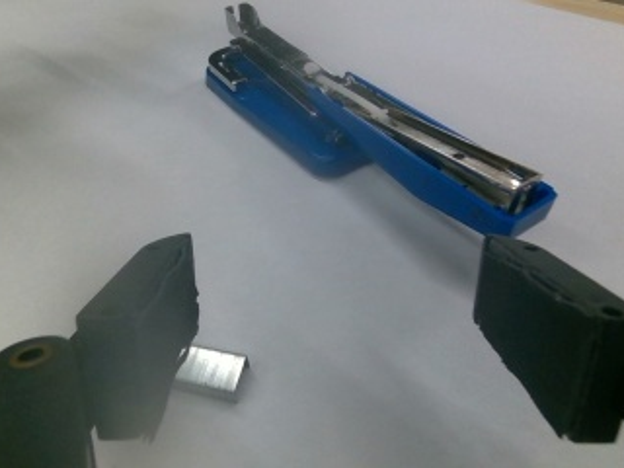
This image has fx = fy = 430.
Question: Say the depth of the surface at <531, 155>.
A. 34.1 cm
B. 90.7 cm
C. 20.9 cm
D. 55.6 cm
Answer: C

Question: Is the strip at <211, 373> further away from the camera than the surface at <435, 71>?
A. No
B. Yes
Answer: A

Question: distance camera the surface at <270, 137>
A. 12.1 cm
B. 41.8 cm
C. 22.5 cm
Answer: C

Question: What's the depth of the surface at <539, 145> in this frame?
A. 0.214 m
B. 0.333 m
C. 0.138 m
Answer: A

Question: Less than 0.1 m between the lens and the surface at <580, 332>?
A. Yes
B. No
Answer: A

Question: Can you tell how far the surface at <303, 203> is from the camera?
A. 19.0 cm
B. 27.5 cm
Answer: A

